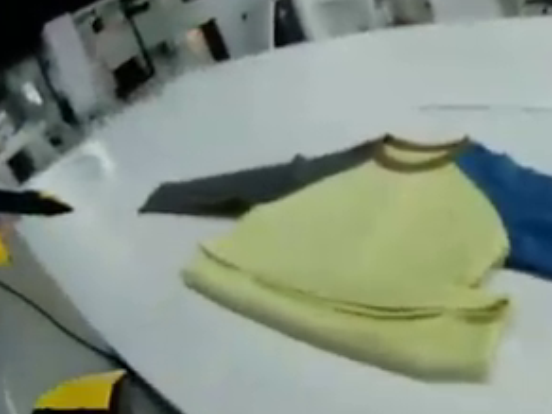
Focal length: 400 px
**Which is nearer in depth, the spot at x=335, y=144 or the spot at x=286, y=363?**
The spot at x=286, y=363, I think.

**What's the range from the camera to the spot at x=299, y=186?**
About 56 centimetres.

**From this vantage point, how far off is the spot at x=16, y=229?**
Maybe 110 centimetres.

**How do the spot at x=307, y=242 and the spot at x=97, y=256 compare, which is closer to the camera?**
Looks like the spot at x=307, y=242.

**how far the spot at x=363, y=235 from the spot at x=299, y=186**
Approximately 16 centimetres.

